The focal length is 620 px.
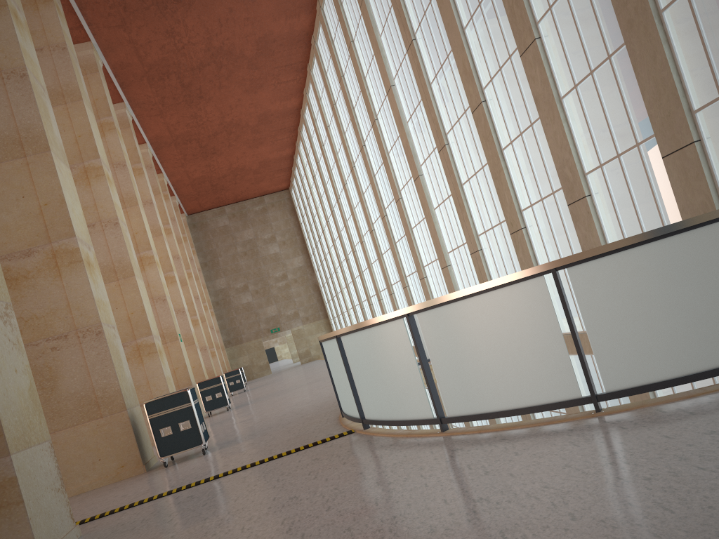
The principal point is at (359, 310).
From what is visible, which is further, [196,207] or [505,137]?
[196,207]

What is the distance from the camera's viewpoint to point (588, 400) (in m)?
6.91

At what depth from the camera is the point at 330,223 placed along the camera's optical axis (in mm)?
45726

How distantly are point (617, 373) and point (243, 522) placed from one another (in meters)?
4.42

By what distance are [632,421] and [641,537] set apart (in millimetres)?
2715

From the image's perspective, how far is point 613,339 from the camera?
22.1 ft

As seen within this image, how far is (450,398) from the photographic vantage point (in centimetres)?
816

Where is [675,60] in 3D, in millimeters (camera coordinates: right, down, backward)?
(4971, -3934, -9764)

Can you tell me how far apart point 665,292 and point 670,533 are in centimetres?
353

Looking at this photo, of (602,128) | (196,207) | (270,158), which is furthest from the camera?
(196,207)

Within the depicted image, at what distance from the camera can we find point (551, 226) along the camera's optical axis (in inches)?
590

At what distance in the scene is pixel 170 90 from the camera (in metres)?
34.3

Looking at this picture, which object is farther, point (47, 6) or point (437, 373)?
point (47, 6)

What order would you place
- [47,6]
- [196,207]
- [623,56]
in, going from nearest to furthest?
[623,56], [47,6], [196,207]

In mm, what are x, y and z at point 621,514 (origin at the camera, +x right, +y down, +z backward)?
(1724, 1349, -4097)

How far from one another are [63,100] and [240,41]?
1302 cm

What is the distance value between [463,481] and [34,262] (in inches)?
470

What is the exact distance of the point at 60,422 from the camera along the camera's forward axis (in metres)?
13.9

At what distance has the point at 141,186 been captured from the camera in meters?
33.8

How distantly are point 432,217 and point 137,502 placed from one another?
15626 mm

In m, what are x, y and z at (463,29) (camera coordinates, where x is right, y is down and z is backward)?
(2.73, -7.40, -16.39)

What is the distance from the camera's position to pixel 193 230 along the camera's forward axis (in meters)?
61.2

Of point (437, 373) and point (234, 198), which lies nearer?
point (437, 373)
